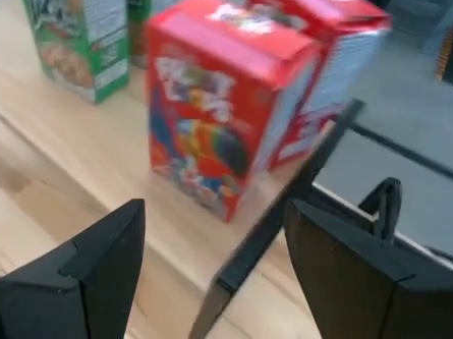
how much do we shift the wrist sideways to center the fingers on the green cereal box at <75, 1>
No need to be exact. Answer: left 8 cm
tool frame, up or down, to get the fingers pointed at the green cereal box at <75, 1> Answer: up
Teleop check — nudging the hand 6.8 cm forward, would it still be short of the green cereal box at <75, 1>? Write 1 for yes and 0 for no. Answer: 1
